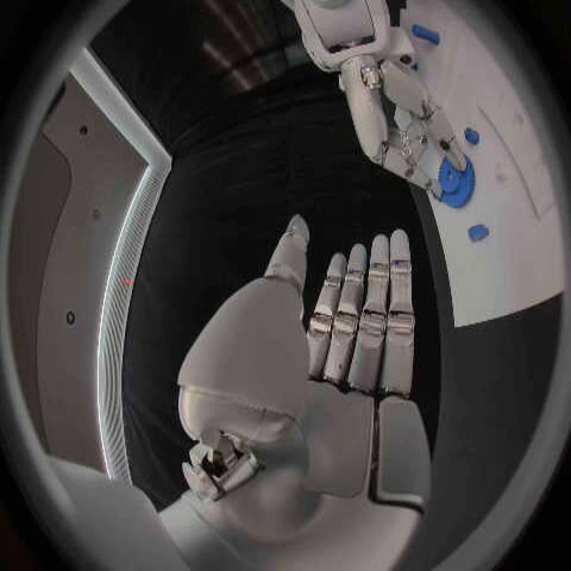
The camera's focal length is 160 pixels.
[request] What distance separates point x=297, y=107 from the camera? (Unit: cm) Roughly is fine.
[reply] approximately 105 centimeters
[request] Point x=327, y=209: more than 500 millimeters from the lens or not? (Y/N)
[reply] Y
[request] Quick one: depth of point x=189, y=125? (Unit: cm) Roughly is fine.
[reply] approximately 106 centimeters
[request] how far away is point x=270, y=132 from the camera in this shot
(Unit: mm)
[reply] approximately 1032 millimeters
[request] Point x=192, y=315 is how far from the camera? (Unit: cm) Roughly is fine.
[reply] approximately 79 centimeters
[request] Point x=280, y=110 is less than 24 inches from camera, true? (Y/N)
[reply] N
